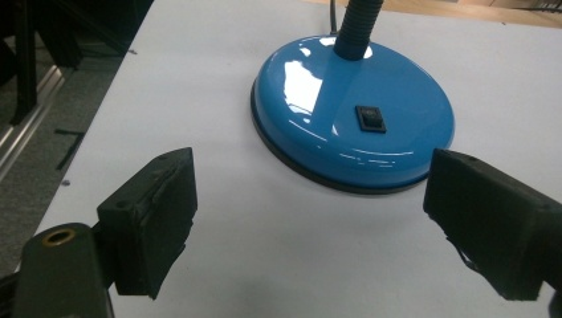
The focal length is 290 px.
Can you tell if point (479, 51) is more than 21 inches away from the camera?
No

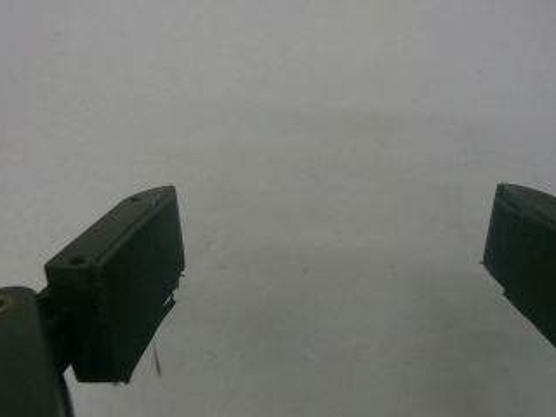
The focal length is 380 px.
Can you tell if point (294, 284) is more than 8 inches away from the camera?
No

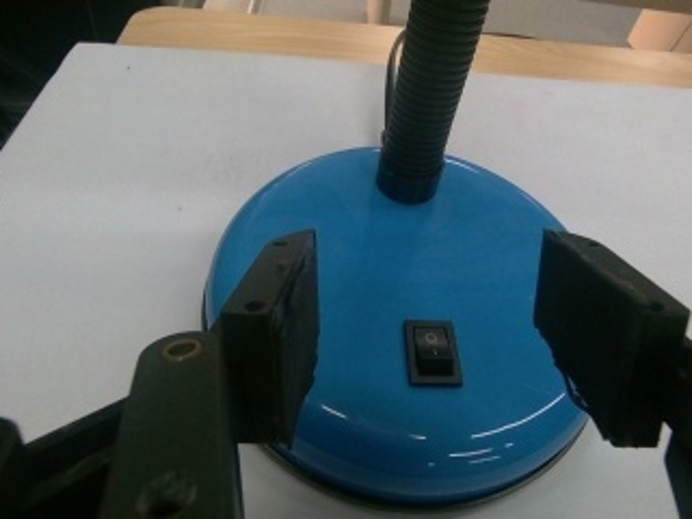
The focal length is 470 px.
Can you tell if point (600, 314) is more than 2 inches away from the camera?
Yes

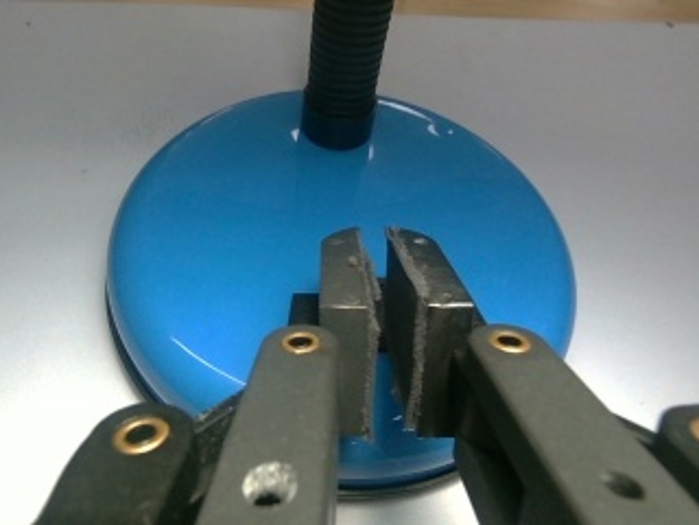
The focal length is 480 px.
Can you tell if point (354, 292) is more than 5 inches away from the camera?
No

